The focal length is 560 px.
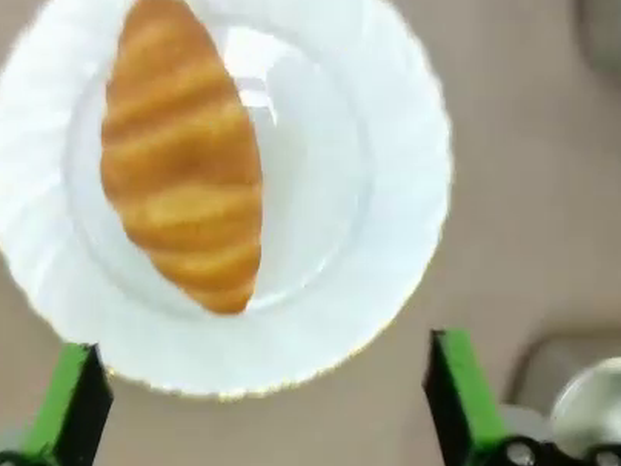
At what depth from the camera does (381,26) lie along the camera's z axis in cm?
24.1

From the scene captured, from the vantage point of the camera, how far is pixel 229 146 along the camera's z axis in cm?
21.8

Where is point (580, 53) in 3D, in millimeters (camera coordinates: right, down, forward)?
(151, -98, 271)

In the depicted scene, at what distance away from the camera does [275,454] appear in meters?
0.308

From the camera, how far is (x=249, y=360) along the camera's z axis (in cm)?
27.5

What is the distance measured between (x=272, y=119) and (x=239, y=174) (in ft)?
0.137

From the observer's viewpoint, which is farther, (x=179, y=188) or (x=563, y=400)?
(x=563, y=400)

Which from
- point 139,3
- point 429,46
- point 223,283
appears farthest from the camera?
point 429,46

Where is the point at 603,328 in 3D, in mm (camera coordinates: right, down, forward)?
(190, 61, 321)

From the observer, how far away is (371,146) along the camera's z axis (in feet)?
0.847

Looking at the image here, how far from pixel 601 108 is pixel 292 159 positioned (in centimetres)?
18.1

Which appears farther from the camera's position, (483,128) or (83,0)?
(483,128)

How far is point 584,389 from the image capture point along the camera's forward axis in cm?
33.4

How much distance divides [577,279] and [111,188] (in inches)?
10.36

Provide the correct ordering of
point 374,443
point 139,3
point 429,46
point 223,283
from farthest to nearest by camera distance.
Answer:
point 374,443 → point 429,46 → point 223,283 → point 139,3

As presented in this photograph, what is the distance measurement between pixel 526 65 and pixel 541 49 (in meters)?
0.013

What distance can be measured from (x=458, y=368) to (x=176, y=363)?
0.616 feet

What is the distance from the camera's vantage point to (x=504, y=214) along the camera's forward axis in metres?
0.289

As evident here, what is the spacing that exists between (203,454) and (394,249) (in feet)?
0.529

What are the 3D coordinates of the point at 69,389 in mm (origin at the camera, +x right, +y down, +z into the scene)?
(-52, 35, 110)

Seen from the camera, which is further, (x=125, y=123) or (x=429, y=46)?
(x=429, y=46)

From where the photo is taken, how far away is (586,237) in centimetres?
30.1

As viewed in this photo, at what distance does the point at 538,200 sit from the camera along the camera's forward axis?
0.290 meters
